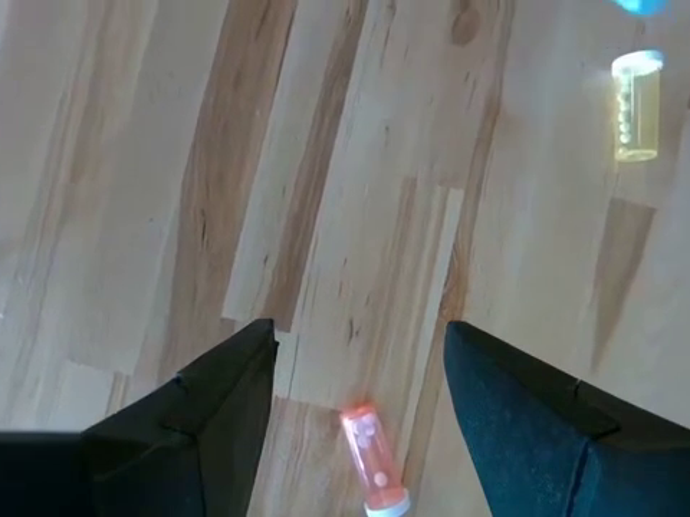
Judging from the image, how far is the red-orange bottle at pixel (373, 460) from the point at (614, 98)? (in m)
0.282 m
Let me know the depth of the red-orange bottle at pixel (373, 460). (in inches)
11.3 in
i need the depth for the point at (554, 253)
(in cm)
30.5 cm
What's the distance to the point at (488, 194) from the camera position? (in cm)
30.3 cm
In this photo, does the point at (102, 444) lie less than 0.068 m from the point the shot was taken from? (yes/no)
Yes
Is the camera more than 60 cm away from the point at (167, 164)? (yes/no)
No
